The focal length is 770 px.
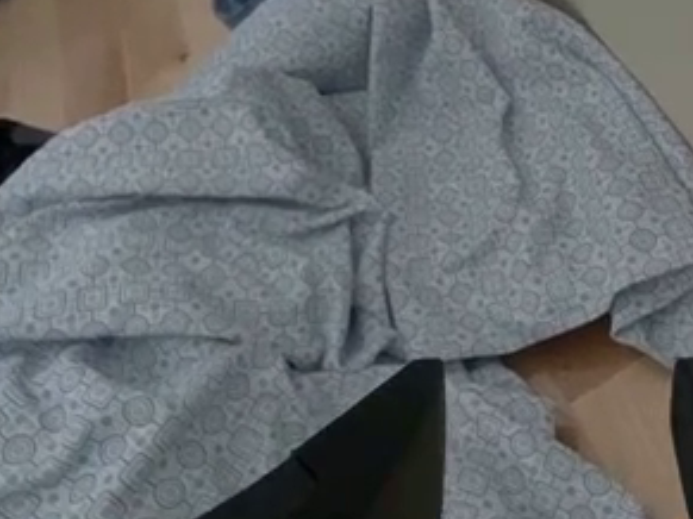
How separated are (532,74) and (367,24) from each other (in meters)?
0.07

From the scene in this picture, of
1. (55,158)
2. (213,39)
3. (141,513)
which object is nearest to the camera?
(141,513)

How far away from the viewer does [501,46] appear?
28.0 cm

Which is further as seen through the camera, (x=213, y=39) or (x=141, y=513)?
(x=213, y=39)

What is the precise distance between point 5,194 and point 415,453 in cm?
21.2

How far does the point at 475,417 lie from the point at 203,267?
8.7 centimetres

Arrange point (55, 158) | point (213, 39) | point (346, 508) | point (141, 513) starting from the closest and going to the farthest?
1. point (346, 508)
2. point (141, 513)
3. point (55, 158)
4. point (213, 39)

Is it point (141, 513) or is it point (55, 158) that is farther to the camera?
point (55, 158)

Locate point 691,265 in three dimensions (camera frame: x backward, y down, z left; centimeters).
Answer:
(-20.7, 0.2, -9.8)

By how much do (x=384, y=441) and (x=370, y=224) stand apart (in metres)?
0.17

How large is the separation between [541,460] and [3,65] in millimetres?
502

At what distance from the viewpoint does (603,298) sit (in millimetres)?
217

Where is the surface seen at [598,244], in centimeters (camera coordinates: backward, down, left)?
(-22.5, -0.5, -7.6)

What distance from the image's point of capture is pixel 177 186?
0.806ft

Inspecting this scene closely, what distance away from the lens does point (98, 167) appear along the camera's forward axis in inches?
9.93

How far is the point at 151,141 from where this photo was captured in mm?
254

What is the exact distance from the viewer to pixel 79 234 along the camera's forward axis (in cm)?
24.0

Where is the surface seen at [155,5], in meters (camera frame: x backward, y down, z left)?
(-0.508, -0.158, 0.115)

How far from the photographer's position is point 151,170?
249 mm

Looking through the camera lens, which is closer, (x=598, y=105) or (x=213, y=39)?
(x=598, y=105)

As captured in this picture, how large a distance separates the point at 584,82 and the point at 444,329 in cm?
9.9

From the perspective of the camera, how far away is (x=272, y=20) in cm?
30.3

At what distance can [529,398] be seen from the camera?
214mm
